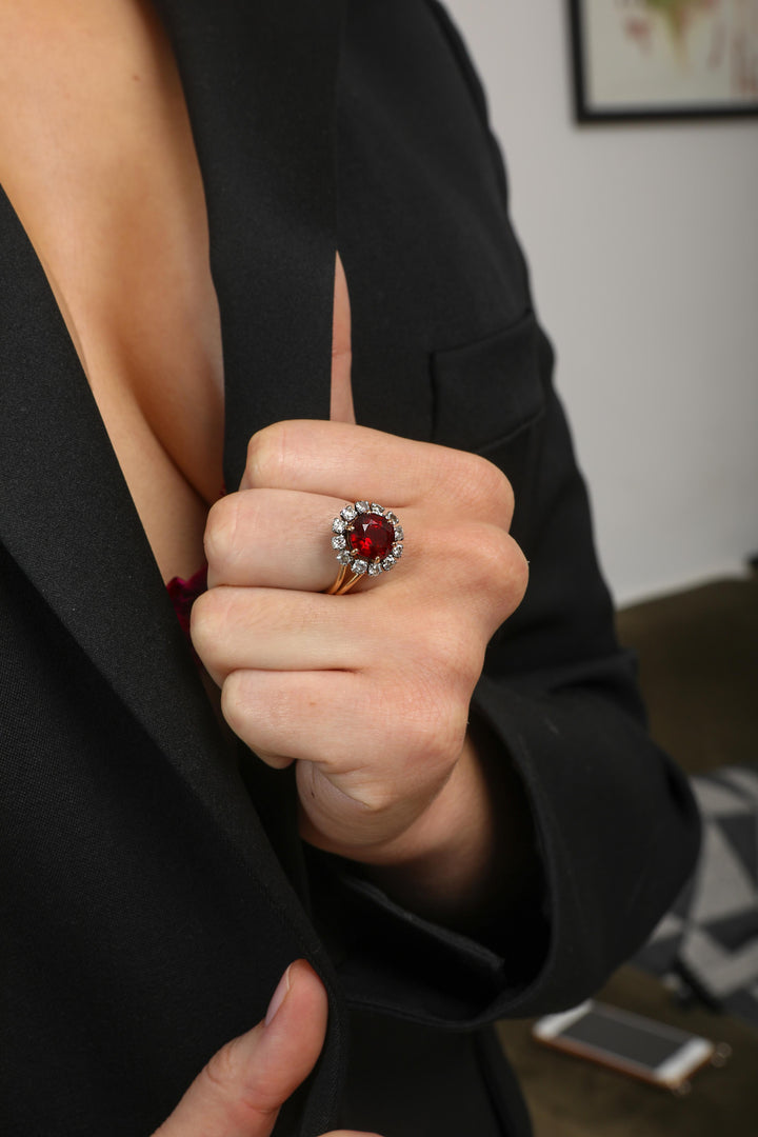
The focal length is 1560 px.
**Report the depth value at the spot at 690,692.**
143.7 cm.

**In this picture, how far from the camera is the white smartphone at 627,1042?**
113.7 cm.

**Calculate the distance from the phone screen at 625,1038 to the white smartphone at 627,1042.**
0.7 cm.

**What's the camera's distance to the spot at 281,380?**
49.7 cm.

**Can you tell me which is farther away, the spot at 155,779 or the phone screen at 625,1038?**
The phone screen at 625,1038.

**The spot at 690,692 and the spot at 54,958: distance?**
102.1 cm.

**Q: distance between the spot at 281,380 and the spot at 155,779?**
13.1 cm.

